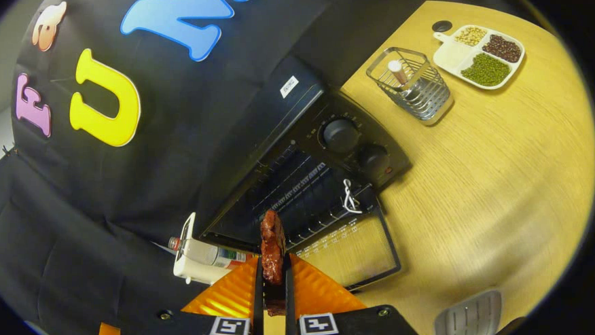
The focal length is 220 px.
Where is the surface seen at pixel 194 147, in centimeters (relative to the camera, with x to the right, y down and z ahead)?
(-31.1, -6.9, 60.8)

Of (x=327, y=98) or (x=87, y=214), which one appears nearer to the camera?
(x=327, y=98)

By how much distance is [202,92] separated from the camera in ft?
1.625

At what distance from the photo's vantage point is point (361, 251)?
0.845 feet

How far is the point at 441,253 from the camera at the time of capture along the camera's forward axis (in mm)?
194

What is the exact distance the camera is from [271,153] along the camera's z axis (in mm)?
224

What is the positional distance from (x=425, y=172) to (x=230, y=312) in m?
0.289

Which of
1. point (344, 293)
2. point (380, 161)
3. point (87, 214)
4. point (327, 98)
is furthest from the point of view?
point (87, 214)

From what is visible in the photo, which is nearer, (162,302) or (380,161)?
(380,161)

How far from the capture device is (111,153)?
54.8cm

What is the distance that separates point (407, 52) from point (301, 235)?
0.355 m

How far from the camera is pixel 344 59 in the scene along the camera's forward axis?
46.4cm

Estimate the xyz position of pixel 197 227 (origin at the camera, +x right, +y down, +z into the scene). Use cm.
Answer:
(-15.6, 11.0, 30.6)

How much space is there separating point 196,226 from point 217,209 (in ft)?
0.232

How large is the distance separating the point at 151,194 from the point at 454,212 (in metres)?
0.877

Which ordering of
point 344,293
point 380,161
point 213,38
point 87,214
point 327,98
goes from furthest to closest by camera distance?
point 87,214 > point 213,38 > point 380,161 > point 327,98 > point 344,293

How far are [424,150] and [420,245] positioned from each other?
0.149 metres

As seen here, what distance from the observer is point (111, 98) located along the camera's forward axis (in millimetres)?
426

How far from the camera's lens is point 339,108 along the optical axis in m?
0.202

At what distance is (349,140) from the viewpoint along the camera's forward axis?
0.702ft

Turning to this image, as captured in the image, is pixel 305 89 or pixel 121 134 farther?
pixel 121 134

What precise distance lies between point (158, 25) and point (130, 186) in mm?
642

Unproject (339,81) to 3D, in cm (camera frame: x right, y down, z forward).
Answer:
(11.1, -24.4, 50.4)
